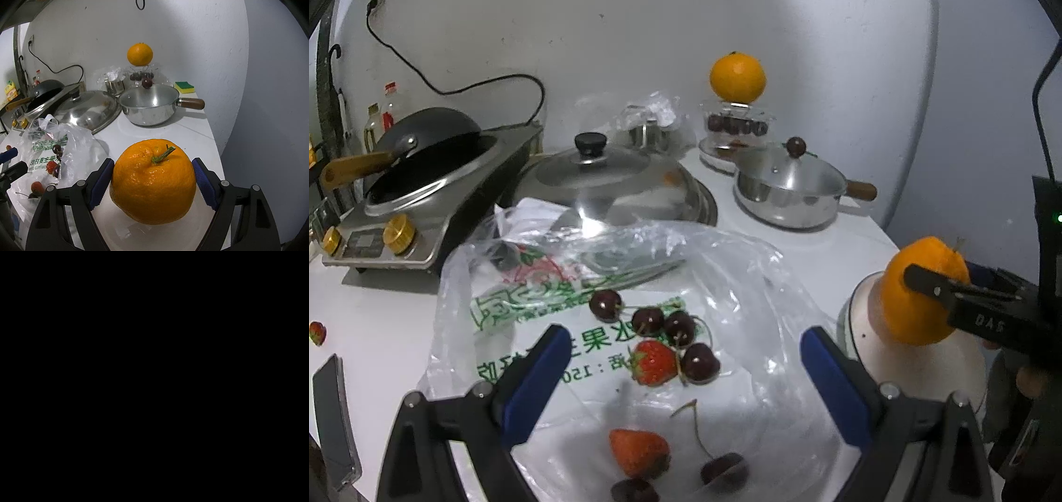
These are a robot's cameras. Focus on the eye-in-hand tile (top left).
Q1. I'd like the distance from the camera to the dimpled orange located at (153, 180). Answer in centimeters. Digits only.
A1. 8.1

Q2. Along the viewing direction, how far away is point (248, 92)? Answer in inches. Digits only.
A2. 11.1

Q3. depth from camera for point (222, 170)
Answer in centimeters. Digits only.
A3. 18.9

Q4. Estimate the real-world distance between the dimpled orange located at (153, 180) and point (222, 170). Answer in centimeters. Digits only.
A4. 17.5

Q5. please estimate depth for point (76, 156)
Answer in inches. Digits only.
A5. 6.9

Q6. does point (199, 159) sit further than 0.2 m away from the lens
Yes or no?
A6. no

